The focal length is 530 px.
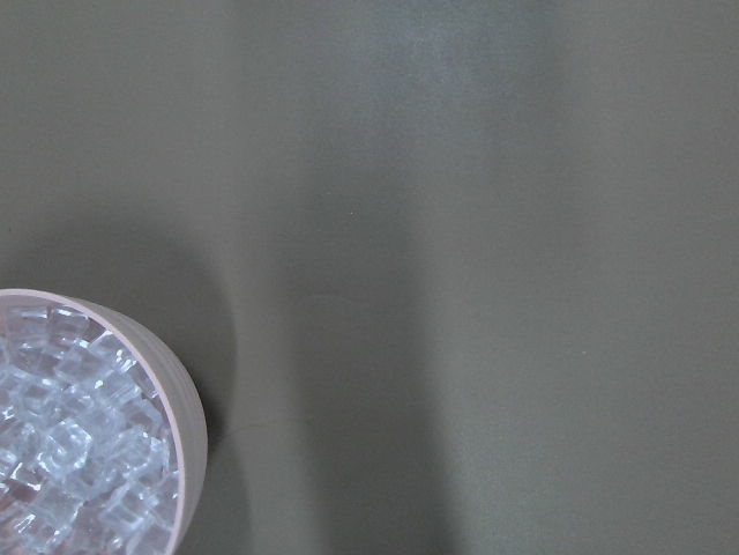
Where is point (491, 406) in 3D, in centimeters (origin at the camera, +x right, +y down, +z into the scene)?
(7.8, 8.4, 34.4)

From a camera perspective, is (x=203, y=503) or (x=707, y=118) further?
(x=203, y=503)

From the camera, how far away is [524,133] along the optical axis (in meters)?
0.338

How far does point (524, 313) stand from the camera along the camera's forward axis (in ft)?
1.115

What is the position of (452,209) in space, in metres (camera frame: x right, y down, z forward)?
(0.053, -0.043, 0.346)

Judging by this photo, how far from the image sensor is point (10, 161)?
0.402 meters

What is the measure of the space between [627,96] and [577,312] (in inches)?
5.36

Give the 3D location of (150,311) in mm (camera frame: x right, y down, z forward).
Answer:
(-158, 26, 384)

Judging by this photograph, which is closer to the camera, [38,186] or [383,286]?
[383,286]

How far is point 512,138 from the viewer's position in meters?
0.340

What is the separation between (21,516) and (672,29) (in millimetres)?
511

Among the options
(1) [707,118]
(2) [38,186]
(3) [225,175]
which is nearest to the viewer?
(1) [707,118]

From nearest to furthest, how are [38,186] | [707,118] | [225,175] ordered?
[707,118] < [225,175] < [38,186]

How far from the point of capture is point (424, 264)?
1.149 feet

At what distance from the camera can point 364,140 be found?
355 millimetres

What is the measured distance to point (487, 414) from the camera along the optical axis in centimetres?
34.5

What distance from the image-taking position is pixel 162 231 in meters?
0.382

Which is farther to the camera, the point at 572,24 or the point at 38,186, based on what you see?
the point at 38,186

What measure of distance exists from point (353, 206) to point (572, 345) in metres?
0.166

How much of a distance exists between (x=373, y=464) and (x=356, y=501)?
2.8 centimetres

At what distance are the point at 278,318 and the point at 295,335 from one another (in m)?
0.016

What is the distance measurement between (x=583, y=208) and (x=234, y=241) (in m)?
0.231

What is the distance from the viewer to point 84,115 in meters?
0.391
